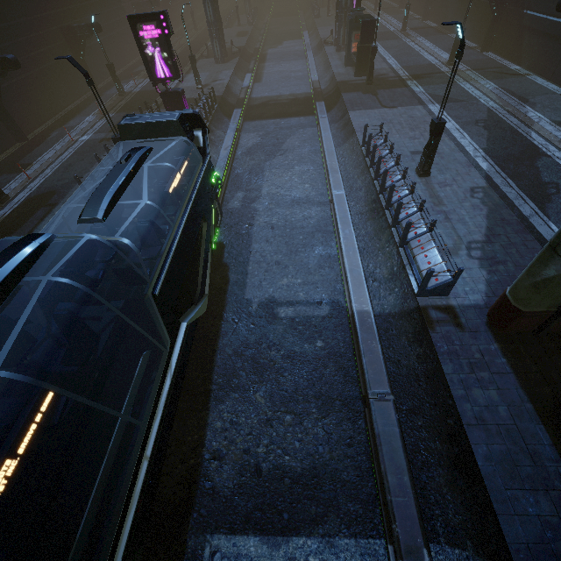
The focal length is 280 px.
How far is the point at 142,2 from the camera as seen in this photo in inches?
1446

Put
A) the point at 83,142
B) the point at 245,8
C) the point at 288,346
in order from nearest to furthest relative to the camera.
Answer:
the point at 288,346, the point at 83,142, the point at 245,8

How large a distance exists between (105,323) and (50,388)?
6.84 ft

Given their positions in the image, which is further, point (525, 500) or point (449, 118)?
point (449, 118)

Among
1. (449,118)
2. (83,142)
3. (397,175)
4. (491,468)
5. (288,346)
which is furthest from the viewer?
(83,142)

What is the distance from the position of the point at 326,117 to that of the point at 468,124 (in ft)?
29.7

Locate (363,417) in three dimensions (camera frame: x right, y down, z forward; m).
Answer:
(2.37, 3.93, 8.03)

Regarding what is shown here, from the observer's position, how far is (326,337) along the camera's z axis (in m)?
9.76

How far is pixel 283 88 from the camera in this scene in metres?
27.8

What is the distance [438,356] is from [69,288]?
9.82 m

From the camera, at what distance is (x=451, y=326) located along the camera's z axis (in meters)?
8.45

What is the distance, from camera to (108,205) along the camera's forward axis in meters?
6.22

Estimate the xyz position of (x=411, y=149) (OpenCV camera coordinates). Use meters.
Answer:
(7.28, -7.28, 15.59)

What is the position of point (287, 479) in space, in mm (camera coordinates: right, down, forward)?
(170, 5132, 7250)

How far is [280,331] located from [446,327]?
5.29 metres

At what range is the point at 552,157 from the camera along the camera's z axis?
13922mm

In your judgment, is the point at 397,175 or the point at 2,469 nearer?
the point at 2,469

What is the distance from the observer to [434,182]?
13.3 metres

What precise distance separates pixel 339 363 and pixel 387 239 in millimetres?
5587

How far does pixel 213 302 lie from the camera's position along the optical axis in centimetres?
1116

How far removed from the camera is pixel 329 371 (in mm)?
8984

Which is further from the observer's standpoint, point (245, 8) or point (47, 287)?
point (245, 8)

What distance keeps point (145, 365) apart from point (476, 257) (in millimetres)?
11105
